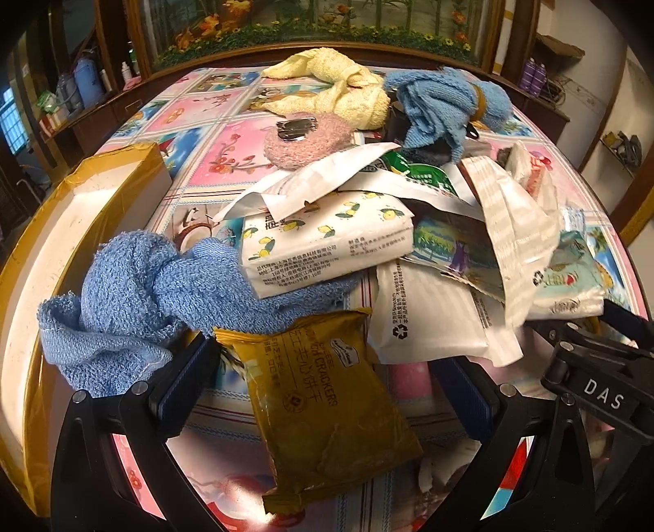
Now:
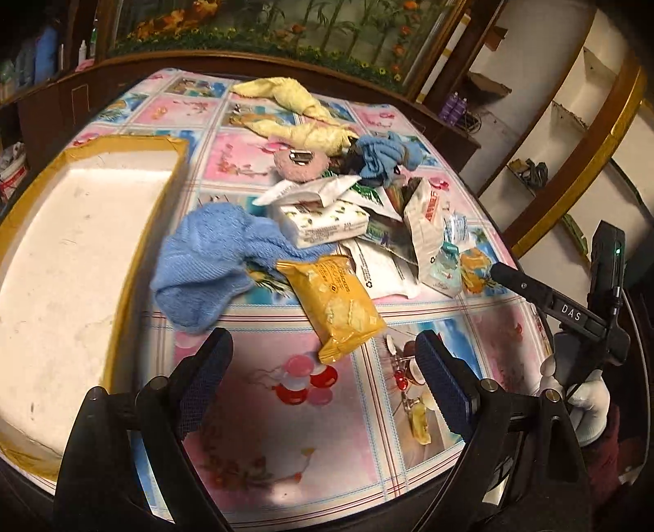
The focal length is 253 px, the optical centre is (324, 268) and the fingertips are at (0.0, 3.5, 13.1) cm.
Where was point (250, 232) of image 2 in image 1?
[166, 277]
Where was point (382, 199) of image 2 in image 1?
[455, 183]
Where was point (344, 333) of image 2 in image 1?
[304, 484]
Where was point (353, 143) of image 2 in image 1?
[394, 96]
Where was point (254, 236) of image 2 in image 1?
[171, 285]
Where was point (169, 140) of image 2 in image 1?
[138, 148]
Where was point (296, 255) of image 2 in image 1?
[248, 316]
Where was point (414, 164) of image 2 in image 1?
[497, 116]
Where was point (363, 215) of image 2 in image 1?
[399, 216]
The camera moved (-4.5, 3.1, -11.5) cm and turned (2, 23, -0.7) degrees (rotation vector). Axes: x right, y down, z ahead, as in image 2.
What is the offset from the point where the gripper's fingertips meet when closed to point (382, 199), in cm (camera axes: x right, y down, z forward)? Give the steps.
In image 1: (455, 183)
Lens distortion: too large to triangulate
Estimated depth ~ 28.1 cm
Right of the camera ~ 6.8 cm
Down from the camera ~ -8.0 cm
From the fingertips = (right, down, depth) - fingertips = (6.8, -8.0, 28.1) - (0.0, 3.5, 13.1) = (6.8, -11.5, 15.0) cm
Would the fingertips close on that exact spot? no
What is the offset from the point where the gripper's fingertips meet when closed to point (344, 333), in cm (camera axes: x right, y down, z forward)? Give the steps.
In image 1: (304, 484)
Lens distortion: too large to triangulate
Estimated depth ~ 16.9 cm
Right of the camera ~ 1.4 cm
Down from the camera ~ 4.5 cm
From the fingertips = (right, down, depth) - fingertips = (1.4, 4.5, 16.9) - (0.0, 3.5, 13.1) = (1.4, 1.0, 3.8) cm
Would the fingertips close on that exact spot? no
